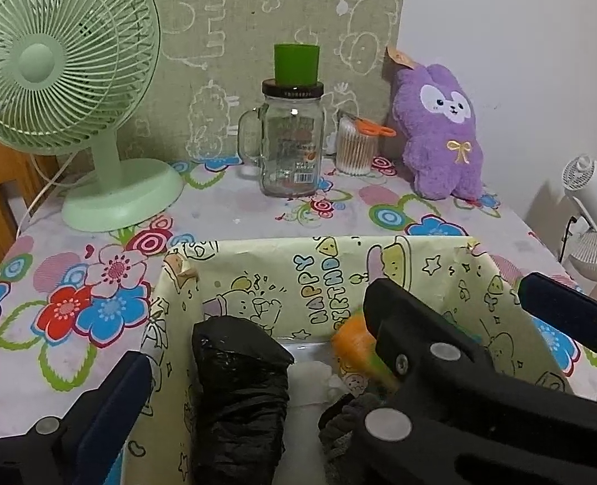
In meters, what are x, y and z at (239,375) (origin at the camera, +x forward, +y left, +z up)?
(0.167, 0.030, -0.070)

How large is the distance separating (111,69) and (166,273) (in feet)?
0.684

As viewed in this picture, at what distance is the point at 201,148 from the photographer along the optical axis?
0.520 meters

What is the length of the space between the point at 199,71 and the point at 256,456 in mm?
488

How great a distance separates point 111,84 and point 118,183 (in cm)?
17.3

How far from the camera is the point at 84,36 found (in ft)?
0.673

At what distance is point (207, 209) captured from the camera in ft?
1.329

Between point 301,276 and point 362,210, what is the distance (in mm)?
239

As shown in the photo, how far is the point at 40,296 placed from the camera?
0.267 metres

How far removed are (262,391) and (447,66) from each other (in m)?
0.576

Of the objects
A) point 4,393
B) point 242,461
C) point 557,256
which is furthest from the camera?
point 557,256

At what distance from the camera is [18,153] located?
39.5cm

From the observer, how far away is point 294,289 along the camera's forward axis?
205mm

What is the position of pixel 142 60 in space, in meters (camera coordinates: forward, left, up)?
(0.256, 0.139, 0.168)

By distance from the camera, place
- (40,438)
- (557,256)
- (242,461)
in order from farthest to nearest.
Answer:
(557,256) > (242,461) > (40,438)

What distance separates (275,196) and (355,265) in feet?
0.820

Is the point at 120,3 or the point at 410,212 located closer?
the point at 120,3

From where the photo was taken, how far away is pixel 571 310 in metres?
0.112

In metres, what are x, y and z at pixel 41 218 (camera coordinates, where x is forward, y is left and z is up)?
(0.375, 0.354, 0.038)

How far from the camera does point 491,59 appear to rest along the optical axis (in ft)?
1.607

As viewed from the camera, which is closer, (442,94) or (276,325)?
(276,325)

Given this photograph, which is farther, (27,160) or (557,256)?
(557,256)

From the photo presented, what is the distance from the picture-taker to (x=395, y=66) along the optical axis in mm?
477
